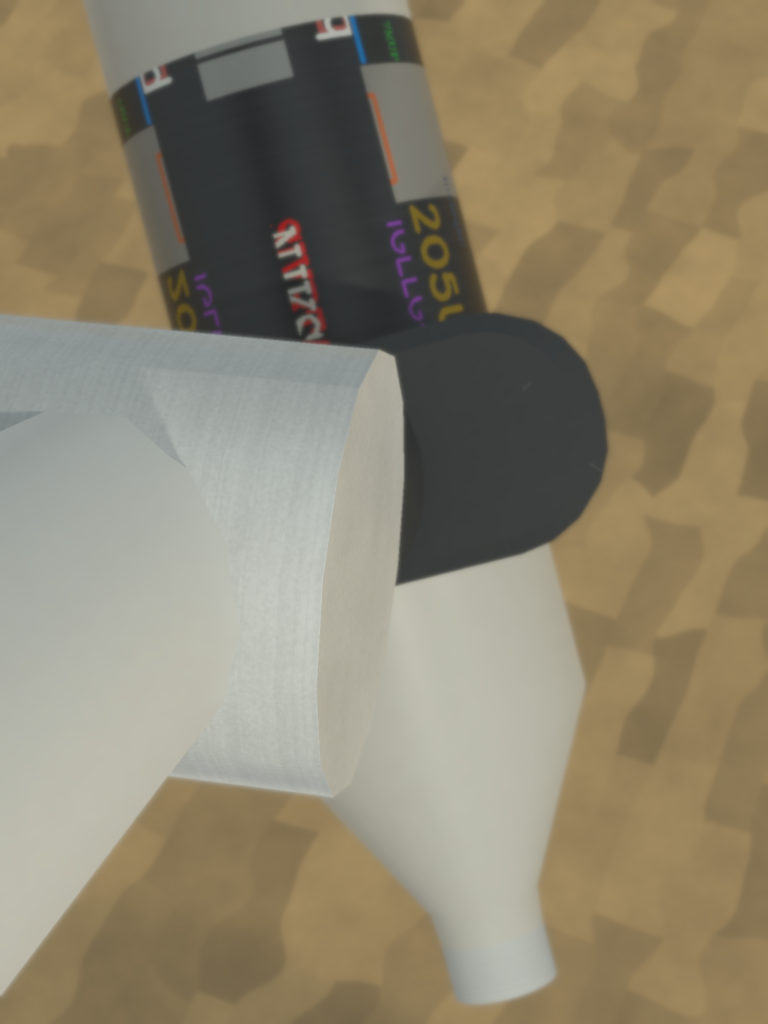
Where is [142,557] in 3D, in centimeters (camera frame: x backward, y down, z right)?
(-26.9, 0.6, -3.2)

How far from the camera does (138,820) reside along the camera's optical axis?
1517mm

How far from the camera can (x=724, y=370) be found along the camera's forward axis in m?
1.763

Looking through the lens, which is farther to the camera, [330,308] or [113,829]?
[330,308]

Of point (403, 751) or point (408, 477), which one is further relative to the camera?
point (403, 751)

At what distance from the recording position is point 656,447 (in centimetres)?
171.4

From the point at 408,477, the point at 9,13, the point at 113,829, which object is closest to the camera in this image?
the point at 113,829

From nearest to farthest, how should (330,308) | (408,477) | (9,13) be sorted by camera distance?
1. (408,477)
2. (330,308)
3. (9,13)

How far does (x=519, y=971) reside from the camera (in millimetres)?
574

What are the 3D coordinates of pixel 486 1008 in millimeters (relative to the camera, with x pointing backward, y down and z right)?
(-1409, 341, 70)

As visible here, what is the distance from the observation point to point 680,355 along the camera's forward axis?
5.830 ft

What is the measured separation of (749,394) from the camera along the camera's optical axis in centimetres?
174.5

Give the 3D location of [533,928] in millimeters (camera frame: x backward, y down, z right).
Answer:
(-578, 117, 42)

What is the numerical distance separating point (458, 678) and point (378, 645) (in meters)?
0.193

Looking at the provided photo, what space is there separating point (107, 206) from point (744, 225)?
0.594 meters

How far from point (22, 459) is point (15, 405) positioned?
0.101ft

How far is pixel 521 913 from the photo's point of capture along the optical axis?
1.886 feet

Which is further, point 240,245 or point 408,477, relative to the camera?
point 240,245

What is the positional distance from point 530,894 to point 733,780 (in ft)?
3.153

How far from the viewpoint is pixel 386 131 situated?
54.4cm

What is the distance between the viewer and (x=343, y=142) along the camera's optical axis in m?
0.538

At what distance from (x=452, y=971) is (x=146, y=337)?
1.017ft

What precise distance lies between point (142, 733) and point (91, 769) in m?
0.018
